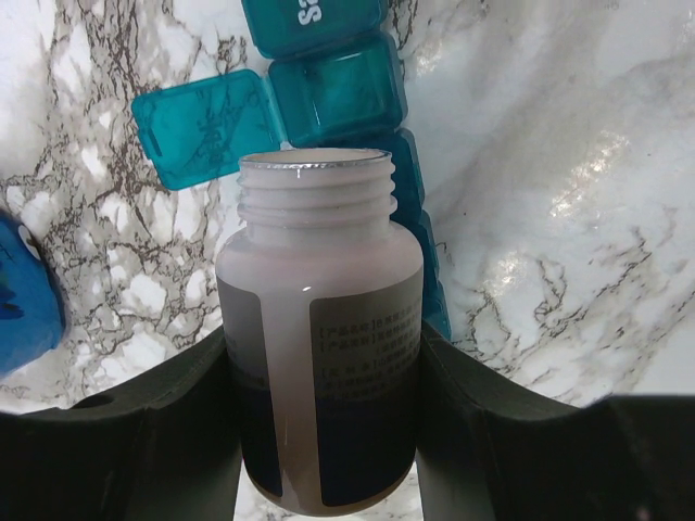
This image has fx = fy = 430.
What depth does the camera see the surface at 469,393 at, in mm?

~76 millimetres

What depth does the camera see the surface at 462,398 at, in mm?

~73 millimetres

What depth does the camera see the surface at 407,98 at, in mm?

~143 millimetres

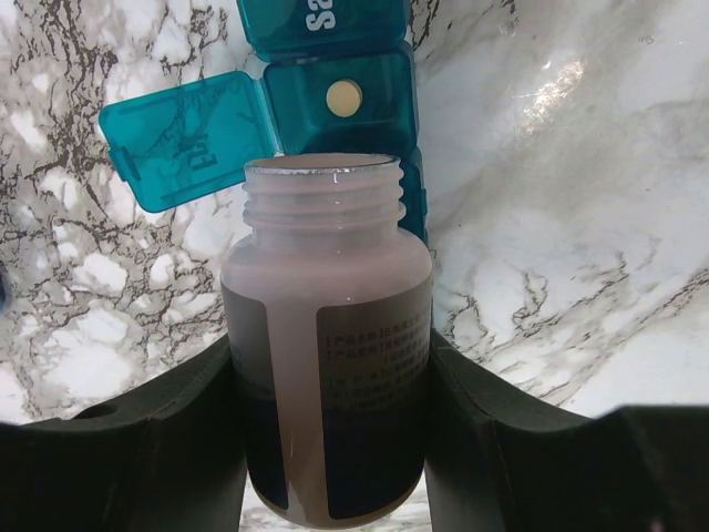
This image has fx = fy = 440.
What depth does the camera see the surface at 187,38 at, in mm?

~130 millimetres

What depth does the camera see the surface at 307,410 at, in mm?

~92 millimetres

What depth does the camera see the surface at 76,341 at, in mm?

~248 millimetres

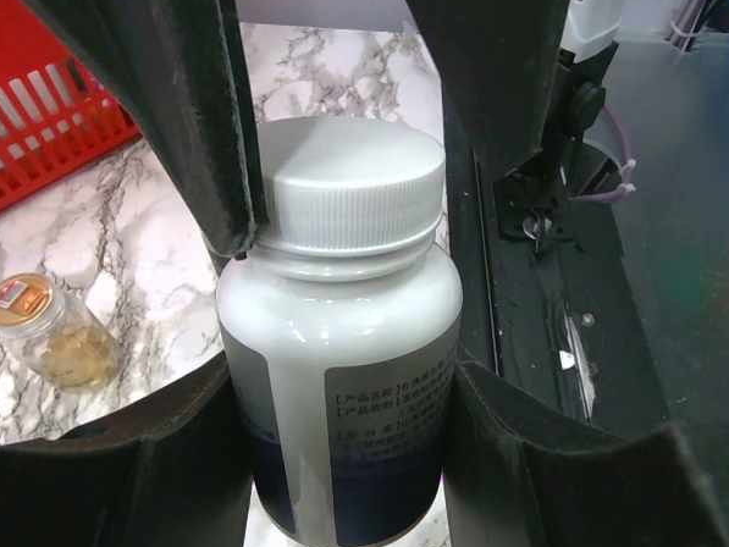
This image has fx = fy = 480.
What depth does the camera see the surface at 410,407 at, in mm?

~89 millimetres

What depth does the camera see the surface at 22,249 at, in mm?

~419 millimetres

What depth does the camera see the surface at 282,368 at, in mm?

~82 millimetres

